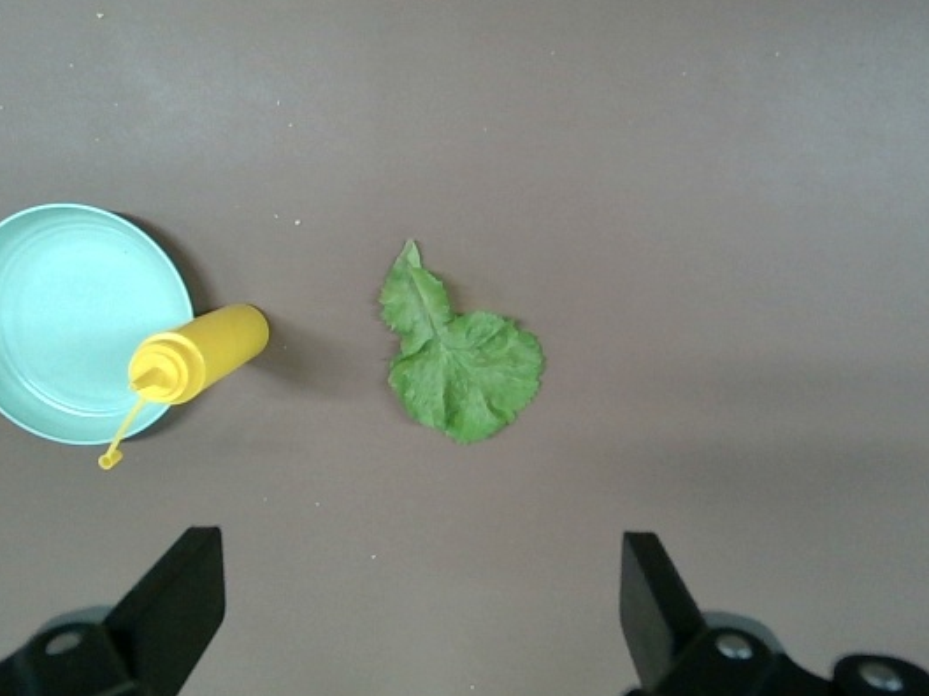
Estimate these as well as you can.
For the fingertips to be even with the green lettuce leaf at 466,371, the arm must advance 39 centimetres.
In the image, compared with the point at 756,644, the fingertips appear higher.
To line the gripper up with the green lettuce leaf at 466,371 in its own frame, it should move 1 centimetre right and 4 centimetres down.
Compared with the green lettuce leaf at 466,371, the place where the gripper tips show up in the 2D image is lower.
